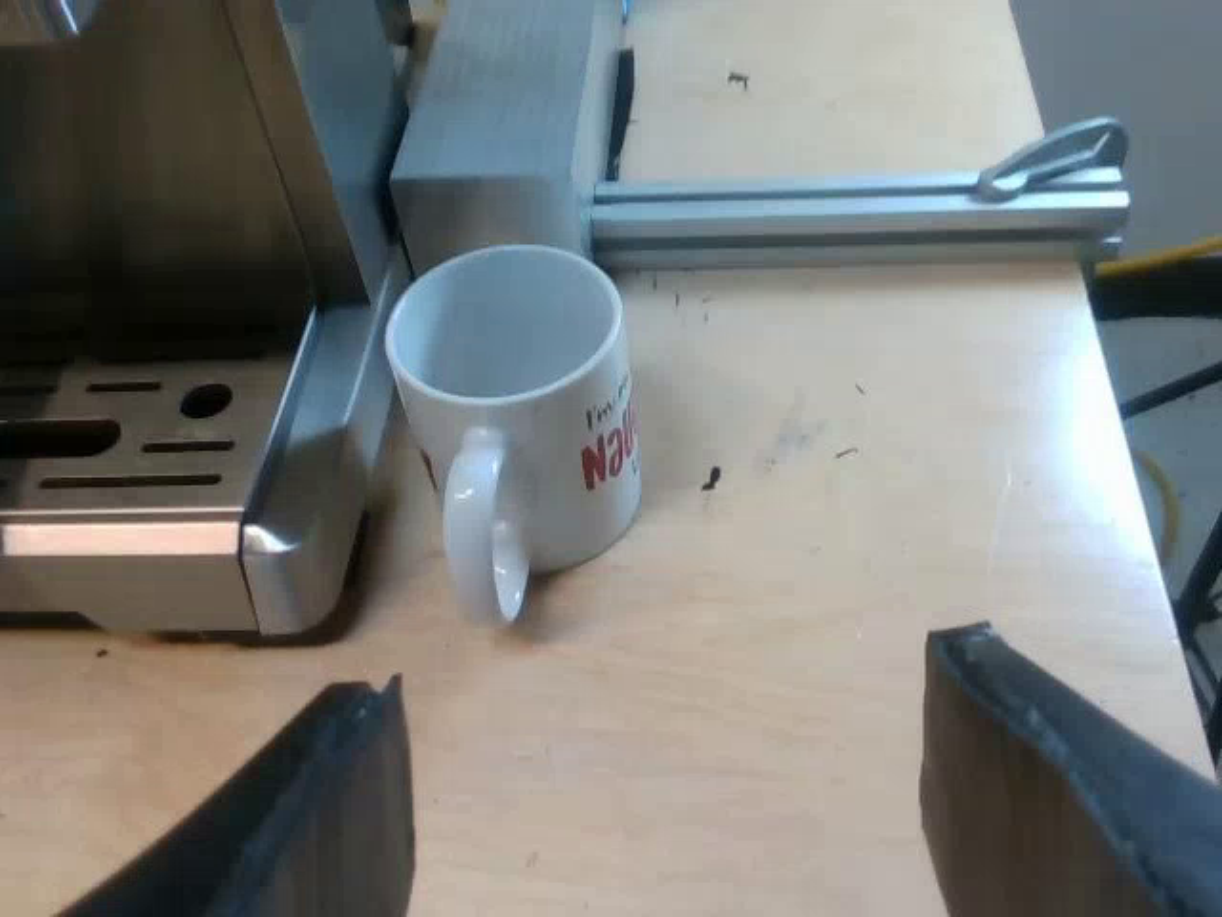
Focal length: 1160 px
### Which is the more faraway one, the handle at column 482, row 524 or the mug? Answer in a sentence.
Measured from the camera, the farther of the handle at column 482, row 524 and the mug is the mug.

### Does the mug surpass 3 cm in width?
yes

### Length of the mug (longest side)? Answer in a sentence.
From one end to the other, the mug is roughly 12.0 cm.

### Quick check: how far is the handle at column 482, row 524 from the mug at column 506, row 342? Answer in a sentence.
The distance separating the handle at column 482, row 524 and the mug at column 506, row 342 is roughly 10.8 cm.

